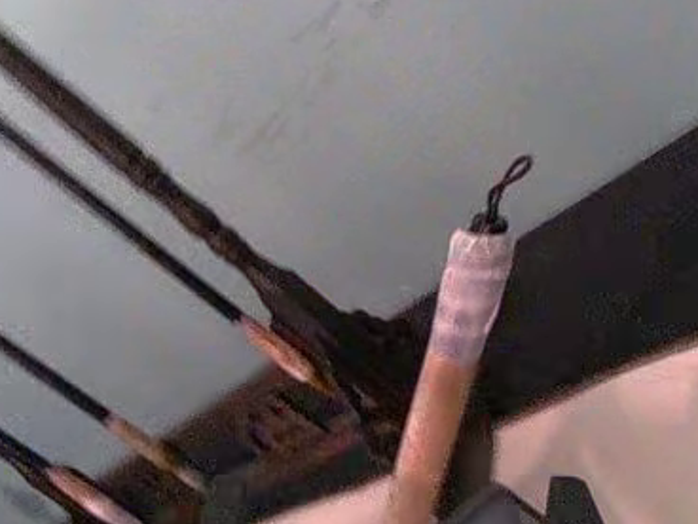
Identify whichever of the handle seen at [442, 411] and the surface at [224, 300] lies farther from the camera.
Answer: I think the surface at [224, 300].
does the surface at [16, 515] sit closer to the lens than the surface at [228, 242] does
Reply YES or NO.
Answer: NO.
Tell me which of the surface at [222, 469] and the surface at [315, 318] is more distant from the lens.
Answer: The surface at [222, 469] is deeper.
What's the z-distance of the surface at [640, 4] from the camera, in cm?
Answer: It's about 37.4 cm away.
